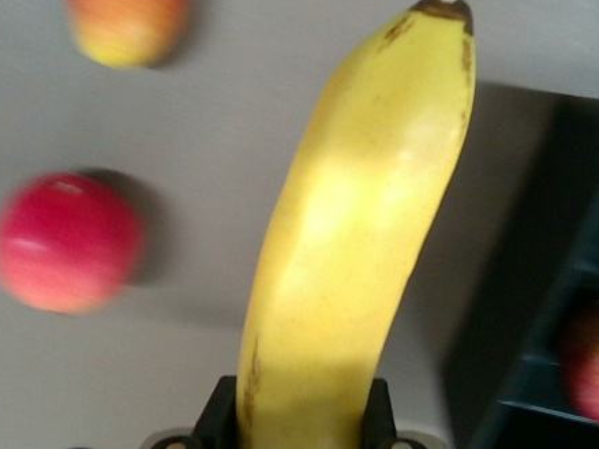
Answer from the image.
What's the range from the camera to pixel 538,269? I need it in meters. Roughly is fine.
0.27 m.

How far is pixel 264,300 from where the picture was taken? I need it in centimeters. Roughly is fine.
13 cm.

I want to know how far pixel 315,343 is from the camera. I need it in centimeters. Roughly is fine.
13 cm.

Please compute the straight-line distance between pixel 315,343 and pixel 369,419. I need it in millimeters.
27 mm.

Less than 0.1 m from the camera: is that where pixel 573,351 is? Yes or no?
No.

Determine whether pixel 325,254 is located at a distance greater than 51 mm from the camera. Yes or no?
Yes.

